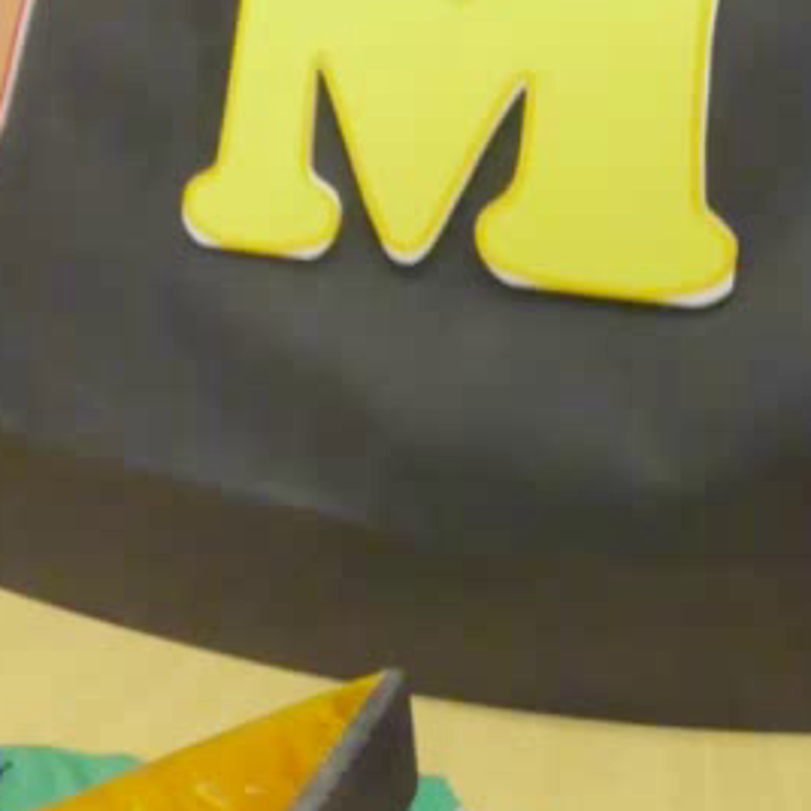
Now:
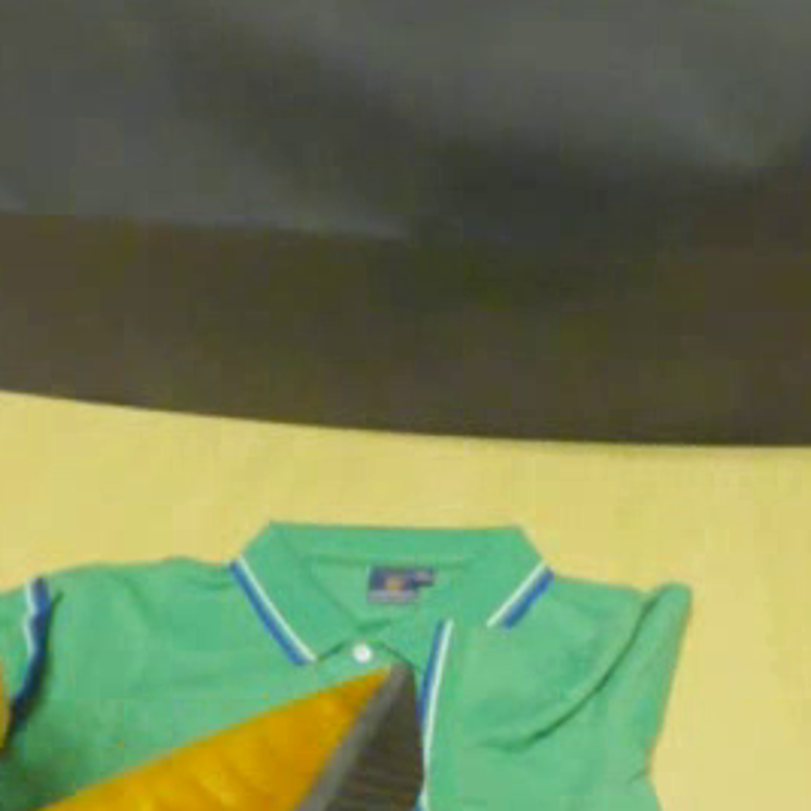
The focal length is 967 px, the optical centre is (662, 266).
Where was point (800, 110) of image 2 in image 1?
[727, 433]
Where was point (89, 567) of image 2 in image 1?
[40, 746]
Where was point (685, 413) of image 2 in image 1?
[614, 697]
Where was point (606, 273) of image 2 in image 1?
[543, 567]
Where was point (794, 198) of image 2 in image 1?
[719, 512]
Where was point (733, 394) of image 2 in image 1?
[660, 684]
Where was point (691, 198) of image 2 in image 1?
[623, 506]
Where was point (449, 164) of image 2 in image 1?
[406, 456]
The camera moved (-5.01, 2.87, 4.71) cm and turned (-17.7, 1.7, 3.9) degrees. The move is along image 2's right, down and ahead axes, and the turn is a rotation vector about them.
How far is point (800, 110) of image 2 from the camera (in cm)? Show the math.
In image 1: (727, 433)
Lens distortion: too large to triangulate
Depth: about 49.8 cm
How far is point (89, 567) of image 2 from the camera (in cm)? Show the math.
In image 1: (40, 746)
Lens distortion: too large to triangulate
Depth: about 45.9 cm
